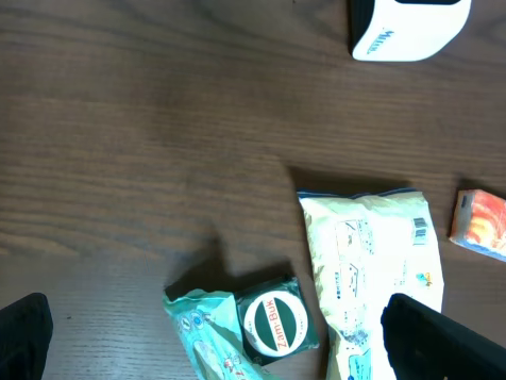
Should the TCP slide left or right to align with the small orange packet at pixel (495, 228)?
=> right
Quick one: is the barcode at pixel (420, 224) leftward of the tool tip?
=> no
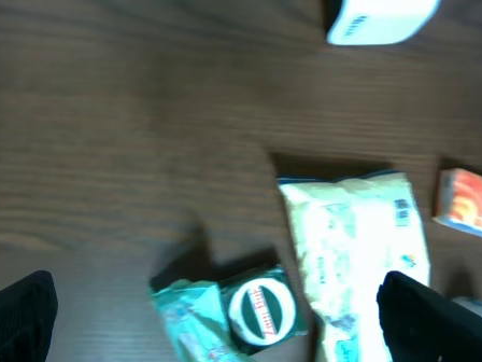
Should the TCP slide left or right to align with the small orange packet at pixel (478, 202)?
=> right
